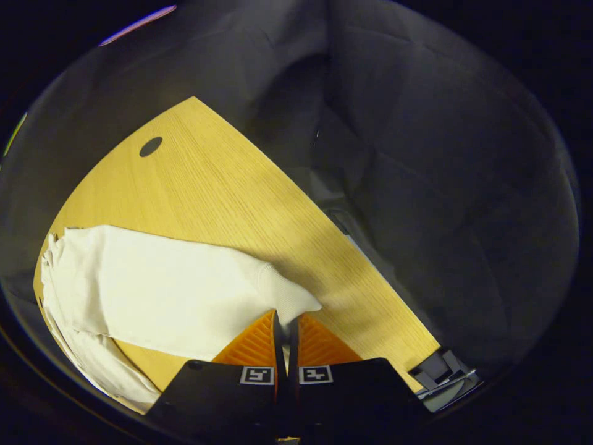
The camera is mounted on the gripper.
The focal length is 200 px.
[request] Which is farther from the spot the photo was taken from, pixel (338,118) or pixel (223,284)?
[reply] Pixel (338,118).
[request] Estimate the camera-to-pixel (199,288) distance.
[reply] 17.5 cm.
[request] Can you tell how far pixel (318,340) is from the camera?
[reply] 9.6 cm.
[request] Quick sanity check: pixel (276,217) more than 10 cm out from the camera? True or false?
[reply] True.
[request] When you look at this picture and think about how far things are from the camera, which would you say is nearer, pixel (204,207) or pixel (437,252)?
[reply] Pixel (204,207).
